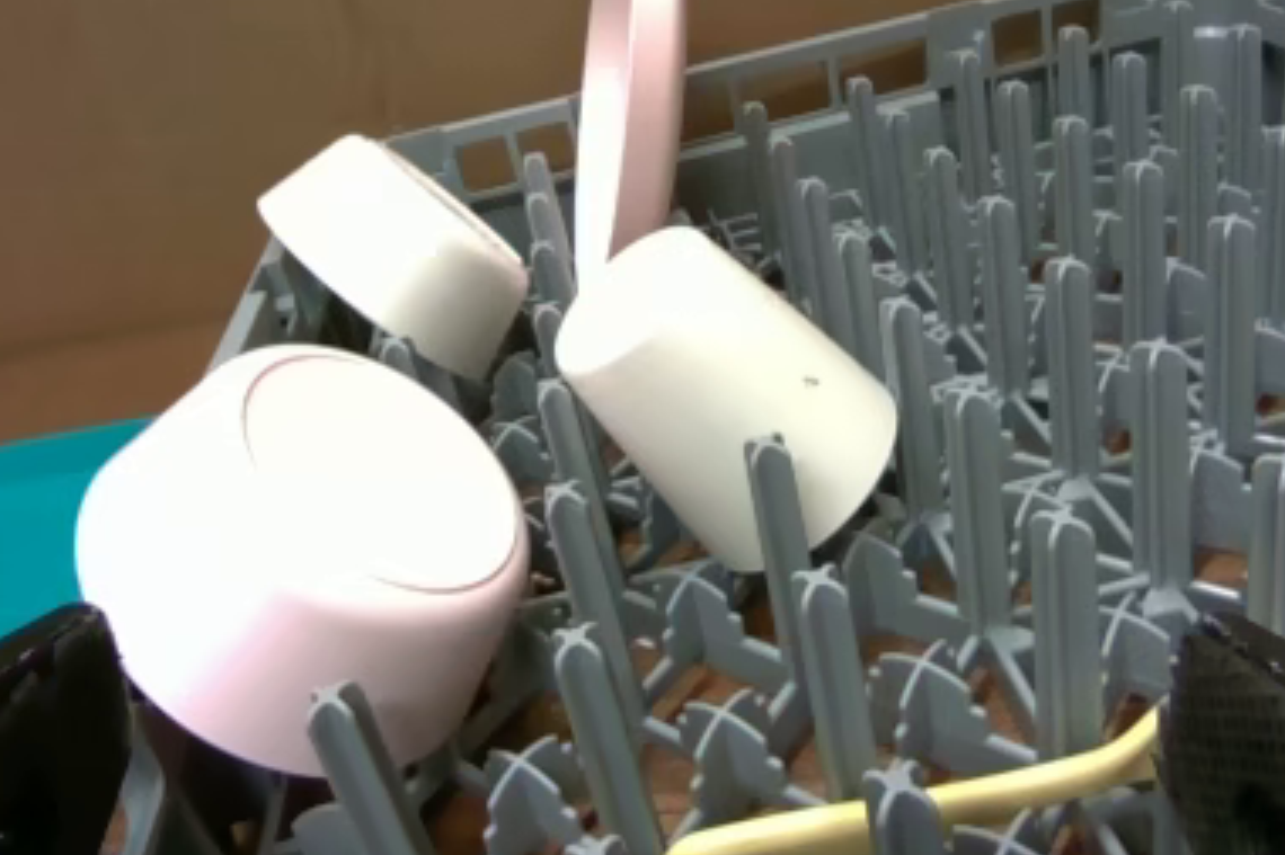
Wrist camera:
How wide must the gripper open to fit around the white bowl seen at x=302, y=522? around 105 mm
